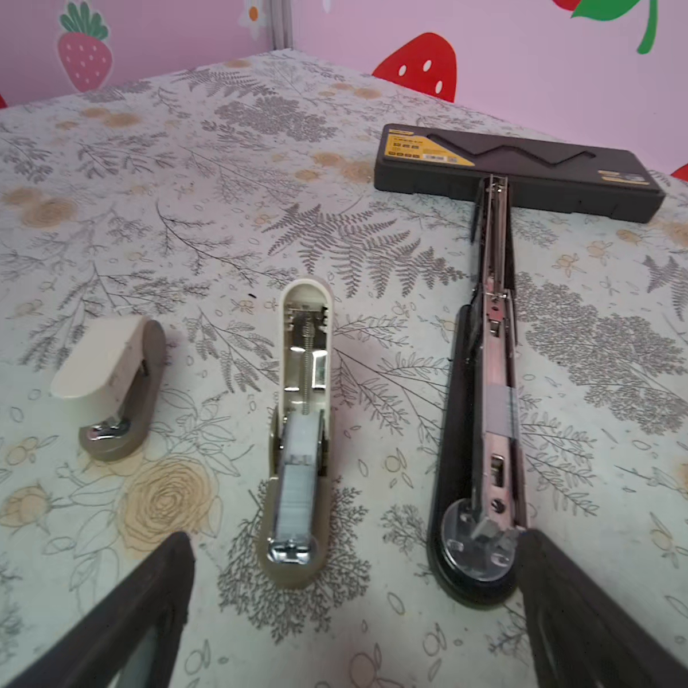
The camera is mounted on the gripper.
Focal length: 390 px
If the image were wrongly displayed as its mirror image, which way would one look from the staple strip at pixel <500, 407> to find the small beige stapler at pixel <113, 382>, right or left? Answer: right
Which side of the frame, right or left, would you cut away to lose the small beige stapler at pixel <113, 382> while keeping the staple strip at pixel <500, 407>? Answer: left
